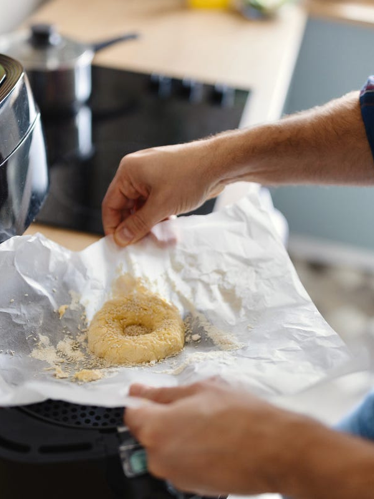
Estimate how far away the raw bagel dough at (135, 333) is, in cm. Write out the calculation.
Edges: (87, 328), (185, 328)
Actual size ≈ 12.4 cm
Size in pixels = 185 − 87 = 98 px
Focal length ≈ 620 px
Distance = focal length × actual size ÷ size in pixels = 620 × 12.4 ÷ 98 = 78.4 cm
